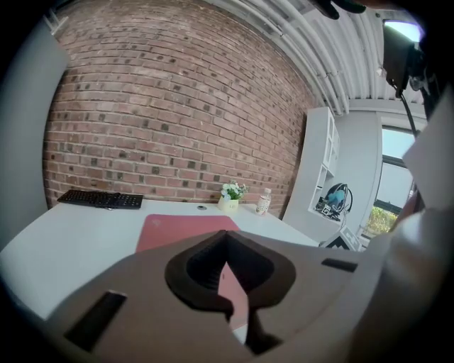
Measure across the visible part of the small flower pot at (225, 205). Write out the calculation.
Actual size ≈ 12.6 cm
Opposite edges: (218, 203), (238, 207)
Size in pixels = √((238 − 218)² + (207 − 203)²) = 20 px
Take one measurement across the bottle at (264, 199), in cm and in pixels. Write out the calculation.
Actual size ≈ 17.0 cm
Opposite edges: (260, 214), (268, 188)
Size in pixels = √((268 − 260)² + (214 − 188)²) = 27 px
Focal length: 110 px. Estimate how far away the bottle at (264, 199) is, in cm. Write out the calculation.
Distance = focal length × actual size ÷ size in pixels = 110 × 17.0 ÷ 27 = 69.3 cm
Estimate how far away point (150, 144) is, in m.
0.473
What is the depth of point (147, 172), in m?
0.500
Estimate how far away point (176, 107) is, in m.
0.484
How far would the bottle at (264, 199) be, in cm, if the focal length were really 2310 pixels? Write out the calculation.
Distance = focal length × actual size ÷ size in pixels = 2310 × 17.0 ÷ 27 = 1454.4 cm
